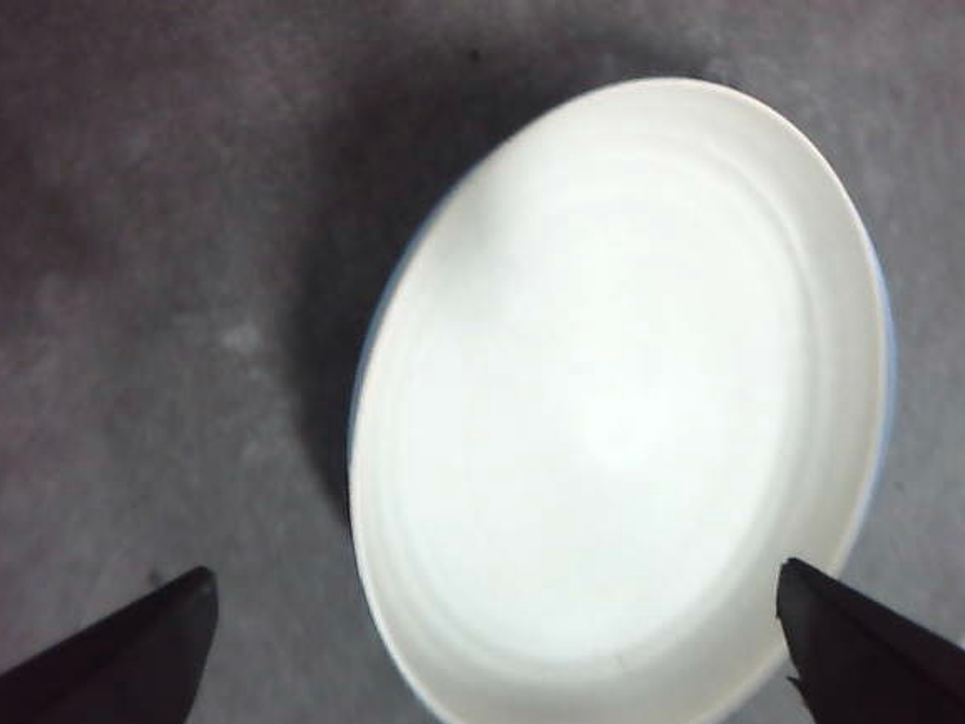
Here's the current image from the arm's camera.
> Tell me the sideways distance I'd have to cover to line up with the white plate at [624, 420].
3.9 centimetres right
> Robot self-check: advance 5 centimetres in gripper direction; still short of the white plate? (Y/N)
Y
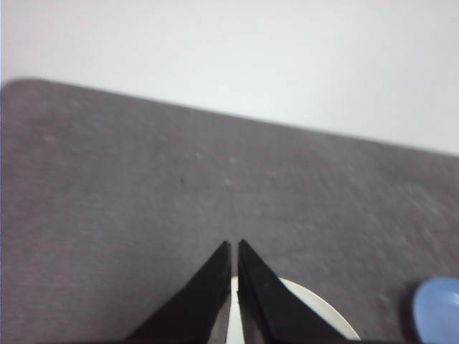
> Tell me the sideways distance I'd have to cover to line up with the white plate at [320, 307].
9.8 centimetres right
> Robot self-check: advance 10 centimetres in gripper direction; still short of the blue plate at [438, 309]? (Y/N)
Y
